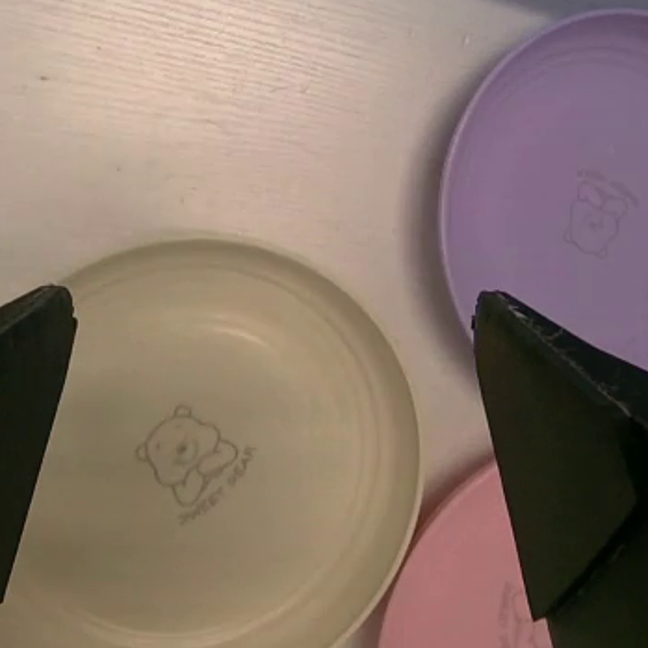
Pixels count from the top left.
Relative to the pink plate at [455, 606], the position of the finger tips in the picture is higher.
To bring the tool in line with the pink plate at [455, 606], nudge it right.
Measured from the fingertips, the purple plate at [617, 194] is 28.1 centimeters away.
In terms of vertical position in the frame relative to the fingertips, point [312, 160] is further up.
